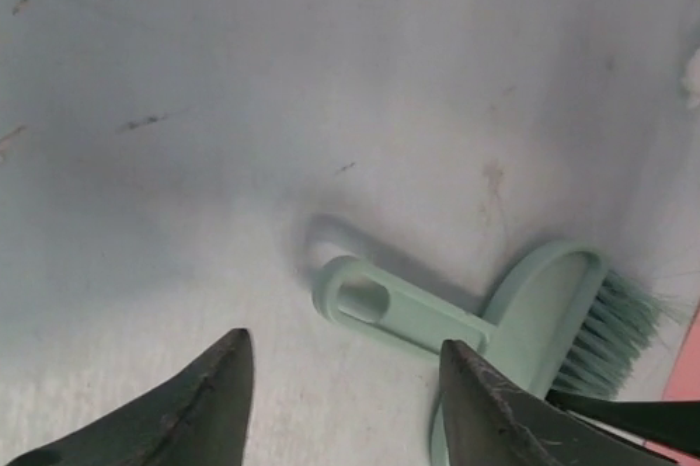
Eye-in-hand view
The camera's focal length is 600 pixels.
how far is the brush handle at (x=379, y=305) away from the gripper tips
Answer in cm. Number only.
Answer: 5.6
